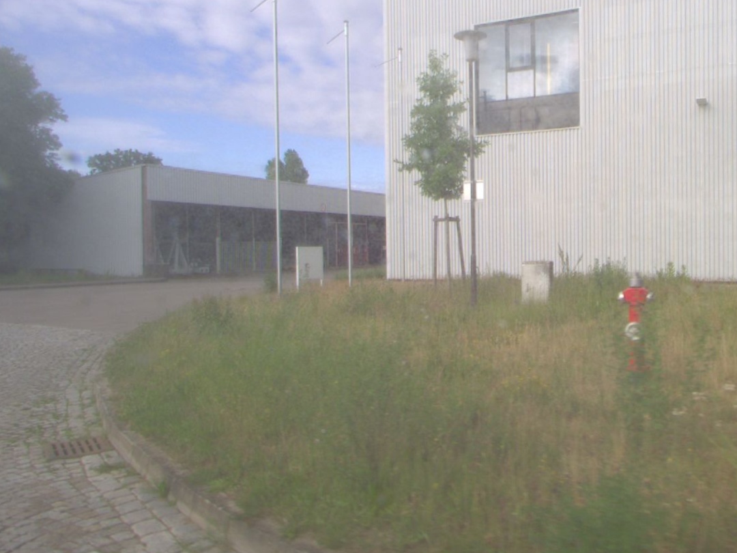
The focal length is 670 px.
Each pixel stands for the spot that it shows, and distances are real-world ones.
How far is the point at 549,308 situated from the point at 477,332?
1.88 metres

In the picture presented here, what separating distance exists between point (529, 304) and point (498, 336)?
5.95 ft

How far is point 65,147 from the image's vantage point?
151 ft

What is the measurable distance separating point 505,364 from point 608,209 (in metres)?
16.9

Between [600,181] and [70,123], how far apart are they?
34.1m

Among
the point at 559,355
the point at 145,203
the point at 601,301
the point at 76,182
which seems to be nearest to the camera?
the point at 559,355

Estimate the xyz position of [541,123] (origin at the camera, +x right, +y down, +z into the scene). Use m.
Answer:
(6.53, -5.57, 24.51)

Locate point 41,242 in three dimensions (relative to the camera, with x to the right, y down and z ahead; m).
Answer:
(-17.95, -1.91, 41.23)

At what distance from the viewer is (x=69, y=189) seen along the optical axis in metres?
38.6

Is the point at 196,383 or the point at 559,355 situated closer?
the point at 196,383

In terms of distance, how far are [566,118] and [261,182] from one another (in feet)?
76.7

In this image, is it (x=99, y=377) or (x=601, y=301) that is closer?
(x=99, y=377)

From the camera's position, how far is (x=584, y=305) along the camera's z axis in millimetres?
12264

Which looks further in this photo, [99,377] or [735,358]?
[99,377]

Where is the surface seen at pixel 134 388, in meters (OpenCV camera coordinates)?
(-2.43, 1.13, 7.66)

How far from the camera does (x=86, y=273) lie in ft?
111

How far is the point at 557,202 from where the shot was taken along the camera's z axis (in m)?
24.2

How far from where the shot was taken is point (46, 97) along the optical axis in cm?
3539

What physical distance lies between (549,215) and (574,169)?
6.12 ft

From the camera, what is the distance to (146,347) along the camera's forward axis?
10.5 m

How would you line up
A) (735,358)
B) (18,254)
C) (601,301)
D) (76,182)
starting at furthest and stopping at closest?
1. (18,254)
2. (76,182)
3. (601,301)
4. (735,358)

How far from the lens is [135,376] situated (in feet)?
27.4

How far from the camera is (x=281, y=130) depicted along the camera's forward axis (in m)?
18.5
